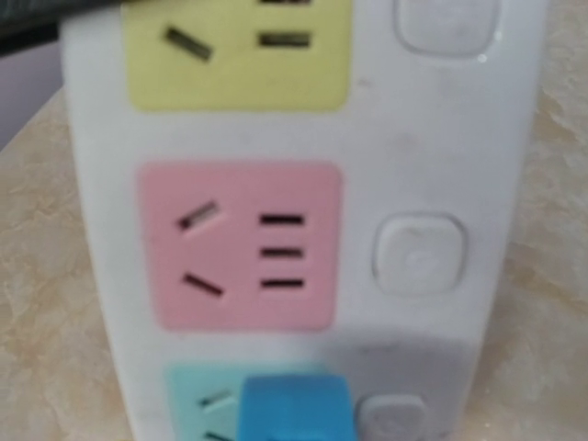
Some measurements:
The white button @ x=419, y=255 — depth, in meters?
0.080 m or so.
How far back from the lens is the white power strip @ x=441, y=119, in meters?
Around 0.071 m.
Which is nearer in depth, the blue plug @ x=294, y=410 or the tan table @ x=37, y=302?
The blue plug is closer to the camera.
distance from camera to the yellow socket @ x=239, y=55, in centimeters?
Depth: 6.6 cm.
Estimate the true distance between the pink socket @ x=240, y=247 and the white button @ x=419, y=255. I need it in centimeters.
I'd say 3.1 cm.
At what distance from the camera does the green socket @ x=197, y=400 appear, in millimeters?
Its depth is about 93 mm.
